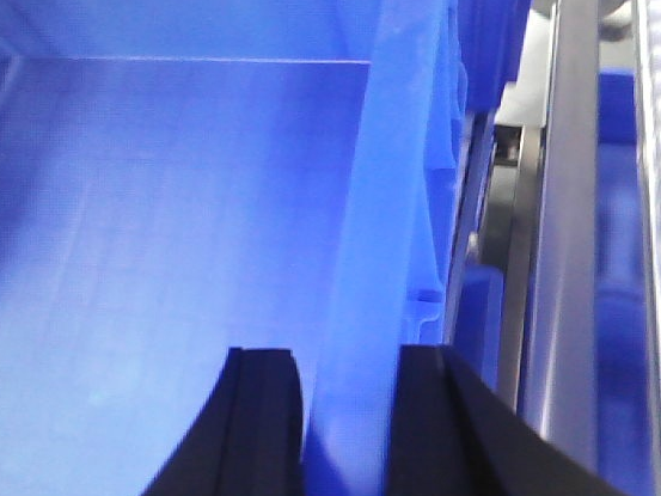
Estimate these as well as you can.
Input: How much distance separates the camera from the spot at (289, 124), in cm?
Output: 31.8 cm
Input: Looking at this photo, what's the depth of the spot at (512, 79), in cm?
Output: 49.3 cm
Input: If I'm looking through this camera, how far away is the spot at (658, 19), in cm?
Output: 53.0 cm
Input: How far does the spot at (204, 40) lie from the point of view of this shot, in cm?
Output: 32.8 cm
